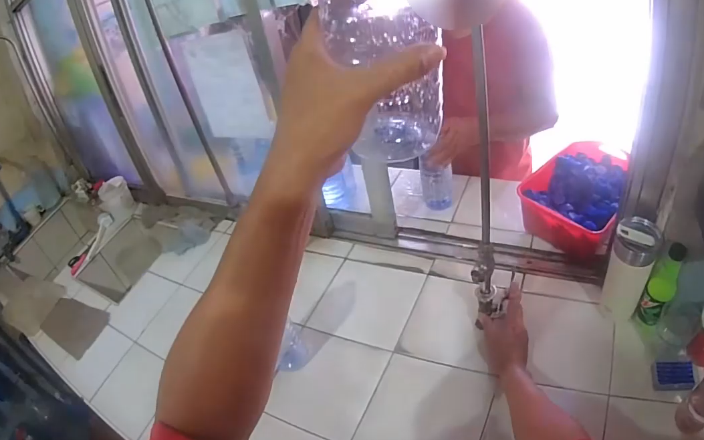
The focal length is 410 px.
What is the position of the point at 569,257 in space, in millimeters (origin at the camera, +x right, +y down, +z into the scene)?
(460, 80, 782)

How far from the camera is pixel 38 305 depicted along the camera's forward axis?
3.564ft

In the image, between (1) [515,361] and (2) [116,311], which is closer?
(1) [515,361]

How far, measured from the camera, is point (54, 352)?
86.1cm

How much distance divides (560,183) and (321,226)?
591 millimetres

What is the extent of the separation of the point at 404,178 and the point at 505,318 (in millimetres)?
581

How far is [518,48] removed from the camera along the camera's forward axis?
89.3 cm

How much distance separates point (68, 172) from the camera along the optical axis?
1.513 meters

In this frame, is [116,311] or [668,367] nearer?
[668,367]

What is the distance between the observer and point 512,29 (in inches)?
34.63

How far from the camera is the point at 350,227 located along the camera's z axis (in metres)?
1.016

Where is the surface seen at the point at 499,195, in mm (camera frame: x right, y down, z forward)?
(384, -66, 1023)

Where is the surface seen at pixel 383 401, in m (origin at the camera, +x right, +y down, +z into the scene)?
(0.050, 0.308, 0.650)

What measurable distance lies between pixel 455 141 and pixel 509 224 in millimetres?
233

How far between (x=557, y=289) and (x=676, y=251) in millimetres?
279

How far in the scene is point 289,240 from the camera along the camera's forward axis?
0.883 feet

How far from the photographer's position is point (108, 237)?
128.0cm

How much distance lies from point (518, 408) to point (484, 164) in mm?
354

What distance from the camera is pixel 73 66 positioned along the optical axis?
4.233ft

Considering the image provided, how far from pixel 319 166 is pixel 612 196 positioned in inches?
31.23
